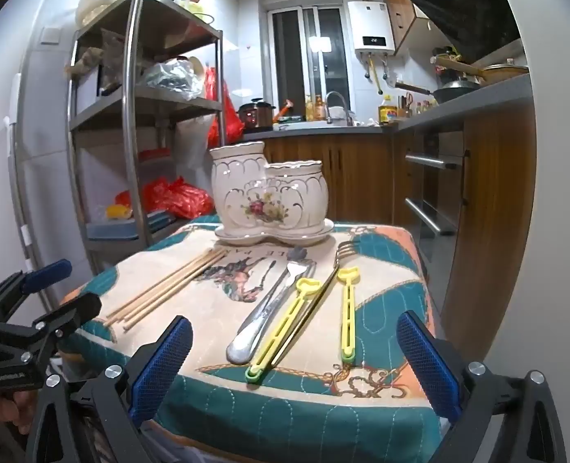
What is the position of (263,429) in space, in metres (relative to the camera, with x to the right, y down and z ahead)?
(-0.015, 0.117, 0.116)

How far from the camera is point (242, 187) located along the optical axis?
341 millimetres

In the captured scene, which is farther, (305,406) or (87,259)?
(87,259)

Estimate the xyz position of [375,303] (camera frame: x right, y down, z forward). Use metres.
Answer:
(0.083, 0.065, 0.214)

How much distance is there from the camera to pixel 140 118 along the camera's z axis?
946 mm

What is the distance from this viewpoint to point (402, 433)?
0.313 feet

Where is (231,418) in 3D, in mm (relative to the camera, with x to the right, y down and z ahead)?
(-35, 115, 123)

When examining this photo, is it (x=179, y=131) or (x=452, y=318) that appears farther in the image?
(x=179, y=131)

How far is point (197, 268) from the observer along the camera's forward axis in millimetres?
316

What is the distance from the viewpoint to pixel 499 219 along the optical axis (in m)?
0.39

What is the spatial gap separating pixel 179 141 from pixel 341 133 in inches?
40.51

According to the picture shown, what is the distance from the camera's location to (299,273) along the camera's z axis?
0.890 ft

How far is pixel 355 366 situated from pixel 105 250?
81.7 cm

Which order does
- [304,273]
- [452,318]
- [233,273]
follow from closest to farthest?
[304,273], [233,273], [452,318]

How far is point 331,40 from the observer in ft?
6.31

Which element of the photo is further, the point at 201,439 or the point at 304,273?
the point at 304,273

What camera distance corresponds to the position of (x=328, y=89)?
2101 mm

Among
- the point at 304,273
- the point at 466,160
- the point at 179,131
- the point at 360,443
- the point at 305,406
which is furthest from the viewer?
the point at 179,131

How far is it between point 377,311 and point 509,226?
1.283 feet

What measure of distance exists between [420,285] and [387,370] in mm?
131

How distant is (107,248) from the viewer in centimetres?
65.7

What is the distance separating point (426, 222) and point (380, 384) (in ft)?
2.62

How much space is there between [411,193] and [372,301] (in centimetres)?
112.7
